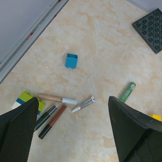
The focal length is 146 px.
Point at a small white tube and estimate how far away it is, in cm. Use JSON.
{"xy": [84, 104], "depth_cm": 39.5}
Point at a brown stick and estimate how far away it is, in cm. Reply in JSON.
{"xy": [58, 114], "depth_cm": 37.6}
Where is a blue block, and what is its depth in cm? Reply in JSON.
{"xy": [71, 60], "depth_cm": 40.4}
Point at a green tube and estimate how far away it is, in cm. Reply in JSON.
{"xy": [128, 92], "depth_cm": 41.4}
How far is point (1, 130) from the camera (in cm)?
7.2
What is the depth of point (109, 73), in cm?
43.7
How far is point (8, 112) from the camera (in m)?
0.101
